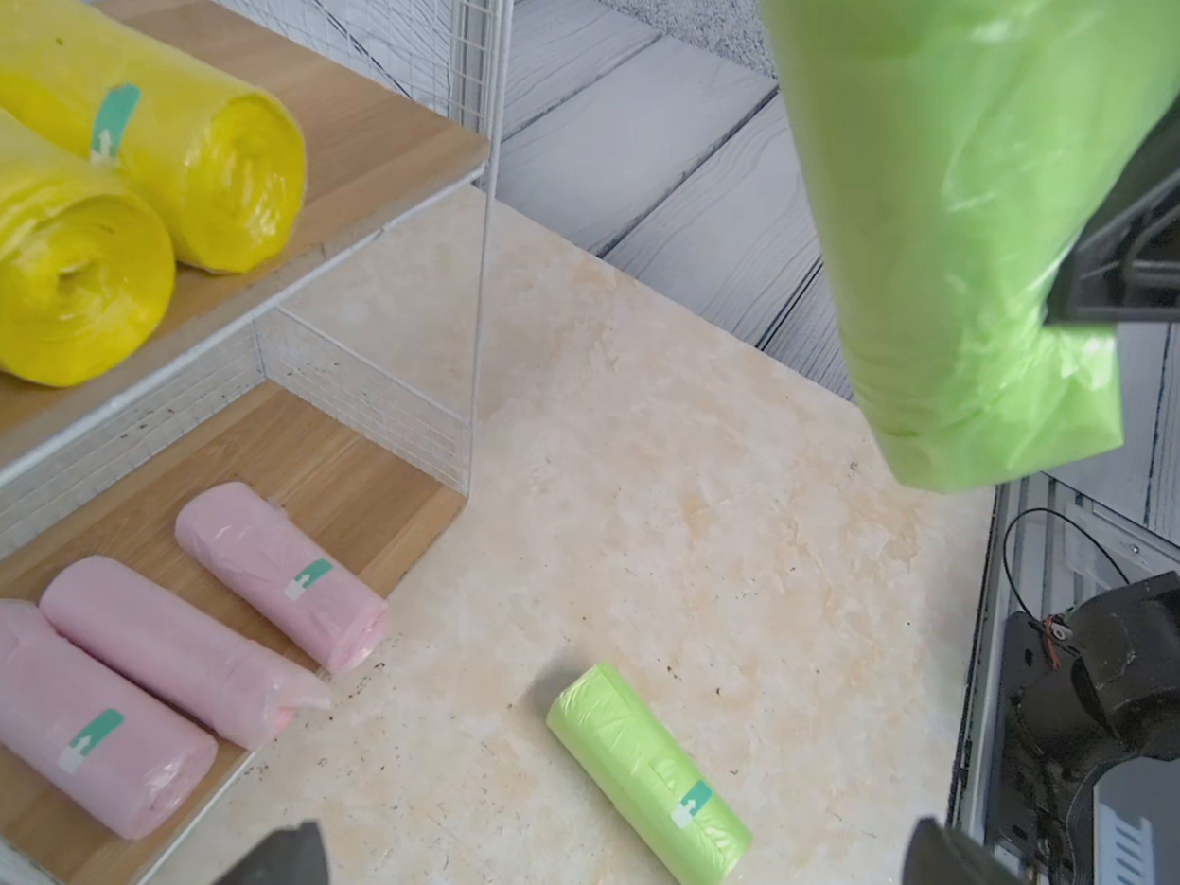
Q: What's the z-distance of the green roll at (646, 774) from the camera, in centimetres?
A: 35.4 cm
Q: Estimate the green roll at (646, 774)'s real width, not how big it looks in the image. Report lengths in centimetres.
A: 4.9 cm
